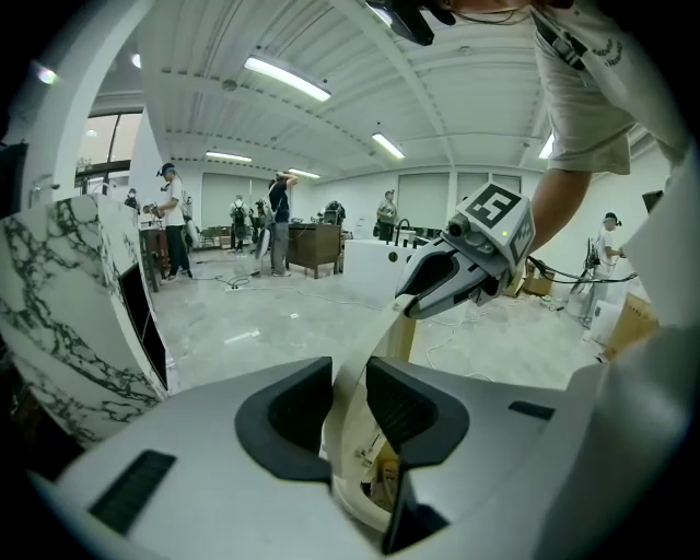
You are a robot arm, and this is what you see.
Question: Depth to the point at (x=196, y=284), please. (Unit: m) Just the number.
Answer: 1.66

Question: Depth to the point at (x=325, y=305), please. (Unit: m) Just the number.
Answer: 1.55

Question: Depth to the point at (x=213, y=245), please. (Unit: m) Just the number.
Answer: 4.19

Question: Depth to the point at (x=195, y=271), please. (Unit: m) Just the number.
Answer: 2.13

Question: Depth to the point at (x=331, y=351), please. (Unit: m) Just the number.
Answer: 0.96

